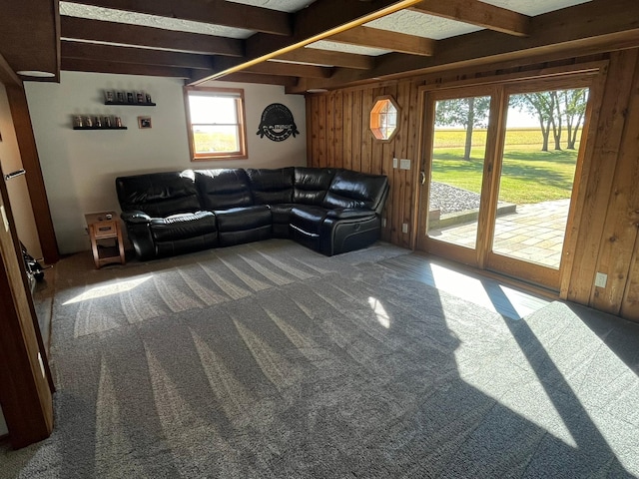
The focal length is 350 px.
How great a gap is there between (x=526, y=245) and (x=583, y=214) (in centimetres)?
68

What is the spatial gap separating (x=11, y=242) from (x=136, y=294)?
5.29ft

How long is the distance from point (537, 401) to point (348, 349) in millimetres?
1158

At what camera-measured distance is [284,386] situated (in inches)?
84.7

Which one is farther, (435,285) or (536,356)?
(435,285)

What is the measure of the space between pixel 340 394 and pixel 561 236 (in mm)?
2648

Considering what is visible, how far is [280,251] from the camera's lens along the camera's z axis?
4703 mm

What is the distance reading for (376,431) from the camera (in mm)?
1820

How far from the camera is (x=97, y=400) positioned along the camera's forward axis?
2.06 meters

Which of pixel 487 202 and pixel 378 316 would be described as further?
pixel 487 202

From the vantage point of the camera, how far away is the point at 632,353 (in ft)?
7.98

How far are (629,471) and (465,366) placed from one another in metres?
0.87

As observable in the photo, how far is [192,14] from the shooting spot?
2.24m

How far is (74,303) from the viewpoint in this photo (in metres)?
3.28

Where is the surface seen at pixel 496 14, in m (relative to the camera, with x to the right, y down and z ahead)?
(1.25, -1.58, 2.49)

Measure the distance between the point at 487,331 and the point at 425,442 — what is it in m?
1.27

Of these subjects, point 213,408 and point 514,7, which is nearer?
point 213,408

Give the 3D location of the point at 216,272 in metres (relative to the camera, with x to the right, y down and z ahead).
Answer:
(-1.17, 0.38, 3.99)

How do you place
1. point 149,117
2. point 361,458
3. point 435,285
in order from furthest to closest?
point 149,117
point 435,285
point 361,458

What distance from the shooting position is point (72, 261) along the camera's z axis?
441 cm

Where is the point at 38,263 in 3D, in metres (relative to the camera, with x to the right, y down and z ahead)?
(-3.02, 0.26, 3.80)

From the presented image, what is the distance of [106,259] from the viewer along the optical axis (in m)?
4.21

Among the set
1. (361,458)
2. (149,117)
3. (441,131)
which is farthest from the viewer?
(149,117)
